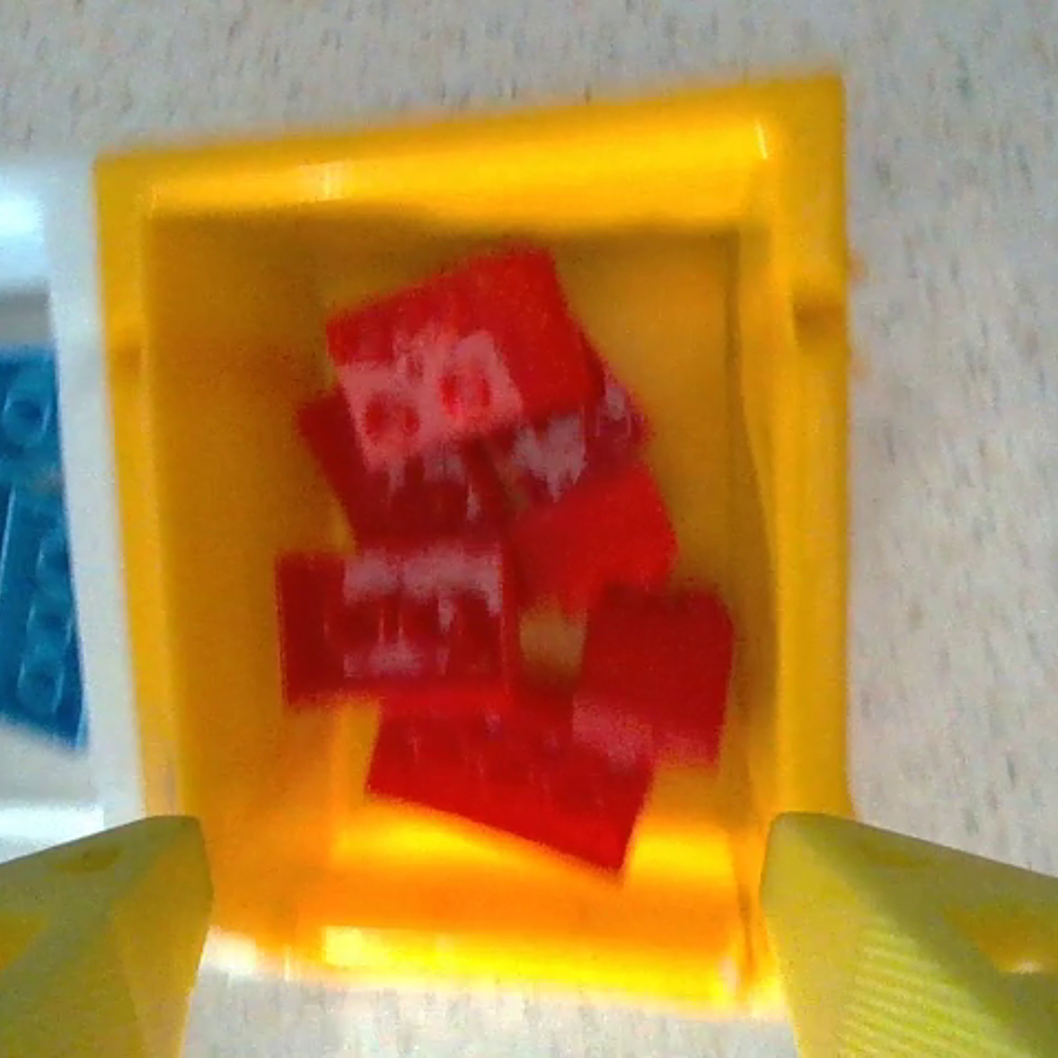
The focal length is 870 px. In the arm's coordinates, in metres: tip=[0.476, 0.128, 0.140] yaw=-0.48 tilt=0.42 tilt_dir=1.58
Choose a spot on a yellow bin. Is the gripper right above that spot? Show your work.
Yellow bin: pixel (796, 441)
Spot straight below the gripper: (574, 654)
Gap right in the picture ≈ 0.039 m
Gap up in the picture ≈ 0.045 m
Picture right, in the arm's axes = (cos(yaw), sin(yaw)) = (cos(-0.48), sin(-0.48)) = (0.887, -0.462)
Picture up, in the arm's axes = (-sin(yaw), cos(yaw)) = (0.462, 0.887)
Move = gap right · picture right + gap up · picture up = 0.039 · (0.887, -0.462) + 0.045 · (0.462, 0.887) = (0.055, 0.022) m
Target = tip + move = (0.476, 0.128) + (0.055, 0.022) = (0.531, 0.150) m
Distance to move = √(0.055² + 0.022²) = 0.059 m
Lined up (within 0.02 m)? 0.059 ≥ 0.02, so no
